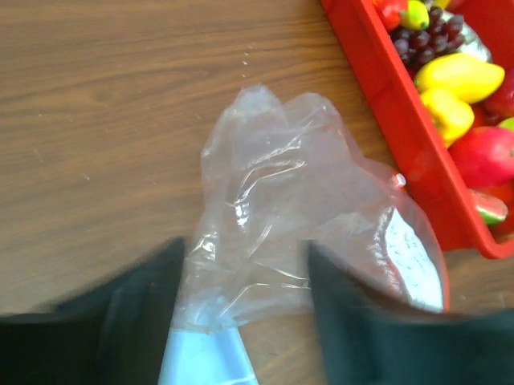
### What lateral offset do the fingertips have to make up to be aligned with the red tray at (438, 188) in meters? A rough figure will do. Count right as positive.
0.20

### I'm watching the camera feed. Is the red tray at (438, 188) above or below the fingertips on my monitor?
above

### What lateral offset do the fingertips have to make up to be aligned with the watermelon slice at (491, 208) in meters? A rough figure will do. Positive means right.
0.28

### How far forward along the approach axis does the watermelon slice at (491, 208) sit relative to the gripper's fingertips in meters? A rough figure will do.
0.15

